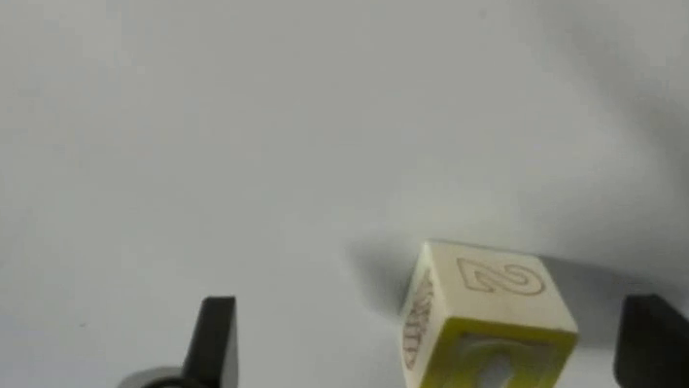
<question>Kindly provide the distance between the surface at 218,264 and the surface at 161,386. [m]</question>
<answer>0.064 meters</answer>
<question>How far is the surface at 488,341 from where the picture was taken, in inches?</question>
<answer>5.9 inches</answer>
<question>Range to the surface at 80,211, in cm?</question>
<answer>16.4 centimeters</answer>
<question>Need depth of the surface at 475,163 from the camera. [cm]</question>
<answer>16.5 centimeters</answer>
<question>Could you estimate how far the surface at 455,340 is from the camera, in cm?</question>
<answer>15.0 centimeters</answer>
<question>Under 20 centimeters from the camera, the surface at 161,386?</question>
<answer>yes</answer>
